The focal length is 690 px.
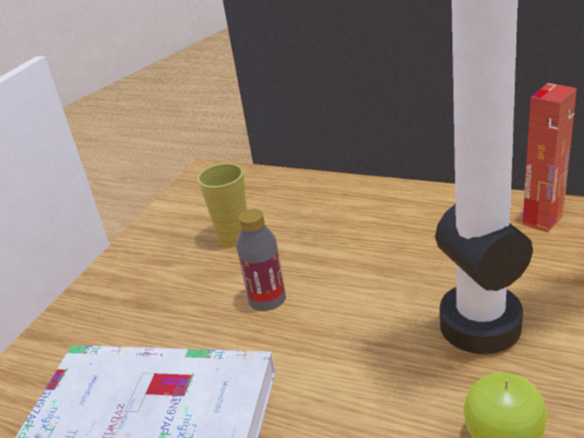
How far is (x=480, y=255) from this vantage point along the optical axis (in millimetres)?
688

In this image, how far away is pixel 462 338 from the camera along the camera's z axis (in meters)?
0.76

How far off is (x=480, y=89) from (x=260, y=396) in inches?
15.18

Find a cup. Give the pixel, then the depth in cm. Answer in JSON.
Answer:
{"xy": [224, 199], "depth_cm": 94.9}

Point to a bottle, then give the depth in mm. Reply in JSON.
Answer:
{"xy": [260, 262], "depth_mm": 834}

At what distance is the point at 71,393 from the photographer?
29.78 inches

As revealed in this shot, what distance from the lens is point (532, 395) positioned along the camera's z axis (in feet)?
2.07

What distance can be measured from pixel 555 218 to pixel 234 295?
1.485ft

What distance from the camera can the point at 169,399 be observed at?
0.73m

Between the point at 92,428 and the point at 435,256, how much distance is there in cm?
48.1

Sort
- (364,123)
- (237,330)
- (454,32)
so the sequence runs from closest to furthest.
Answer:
1. (454,32)
2. (237,330)
3. (364,123)

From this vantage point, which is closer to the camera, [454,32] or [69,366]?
[454,32]

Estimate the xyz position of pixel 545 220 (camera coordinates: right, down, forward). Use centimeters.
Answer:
(34.4, 0.2, 92.6)

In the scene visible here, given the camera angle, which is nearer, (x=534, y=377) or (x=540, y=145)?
(x=534, y=377)

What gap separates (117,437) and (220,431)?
105 millimetres

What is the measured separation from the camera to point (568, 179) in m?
1.22

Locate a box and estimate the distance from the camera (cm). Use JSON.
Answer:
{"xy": [547, 155], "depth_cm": 87.4}

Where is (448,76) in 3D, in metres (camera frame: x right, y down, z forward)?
(0.275, -0.249, 1.200)

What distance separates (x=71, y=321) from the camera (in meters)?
0.91

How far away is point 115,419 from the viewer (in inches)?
28.23
